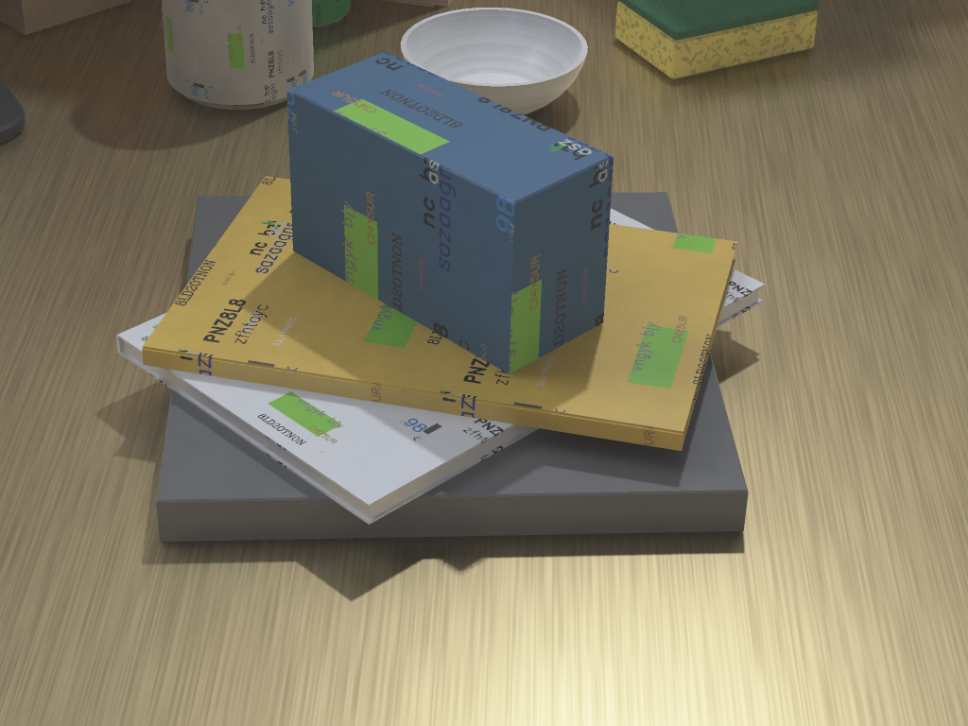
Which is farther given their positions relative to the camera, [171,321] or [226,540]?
[171,321]

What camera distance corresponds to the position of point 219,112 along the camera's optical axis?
1140mm

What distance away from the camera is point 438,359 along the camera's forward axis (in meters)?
0.857

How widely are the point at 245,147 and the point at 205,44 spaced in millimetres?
65

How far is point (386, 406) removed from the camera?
0.843 meters

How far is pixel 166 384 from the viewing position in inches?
34.23

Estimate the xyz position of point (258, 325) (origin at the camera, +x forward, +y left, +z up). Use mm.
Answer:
(877, 99, 16)

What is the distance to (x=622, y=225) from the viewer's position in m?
0.976

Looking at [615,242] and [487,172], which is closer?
[487,172]

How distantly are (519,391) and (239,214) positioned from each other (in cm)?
19.8

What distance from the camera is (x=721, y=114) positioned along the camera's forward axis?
114.9cm

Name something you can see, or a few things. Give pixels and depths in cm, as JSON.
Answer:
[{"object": "box", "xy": [450, 208], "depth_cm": 83.2}]

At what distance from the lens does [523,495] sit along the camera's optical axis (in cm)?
81.1

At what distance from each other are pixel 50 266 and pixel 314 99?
0.197 m

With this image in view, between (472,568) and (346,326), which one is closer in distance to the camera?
(472,568)

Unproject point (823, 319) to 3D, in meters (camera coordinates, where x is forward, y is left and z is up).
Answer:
(0.967, -0.165, 0.021)

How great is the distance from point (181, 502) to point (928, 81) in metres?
0.594

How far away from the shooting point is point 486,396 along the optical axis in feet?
2.738
